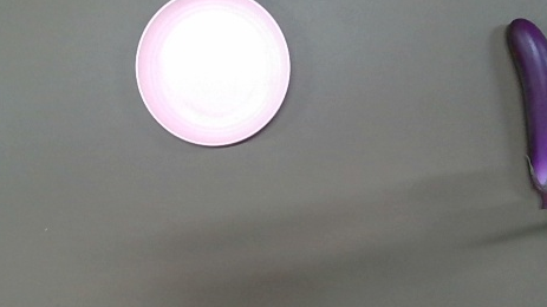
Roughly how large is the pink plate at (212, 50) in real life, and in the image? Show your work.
True span ≈ 19.9 cm
Edges: (158, 121), (267, 12)
Span in the image = √((267 − 158)² + (121 − 12)²) = 154 px
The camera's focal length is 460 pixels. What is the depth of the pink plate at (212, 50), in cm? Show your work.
Depth = focal length × true span / span in the image = 460 × 19.9 / 154 = 59.4 cm
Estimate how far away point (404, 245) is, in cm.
63.1
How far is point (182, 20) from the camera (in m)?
0.590
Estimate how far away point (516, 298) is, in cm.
63.5
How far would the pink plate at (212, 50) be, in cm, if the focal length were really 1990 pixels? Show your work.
Depth = focal length × true span / span in the image = 1990 × 19.9 / 154 = 257.1 cm
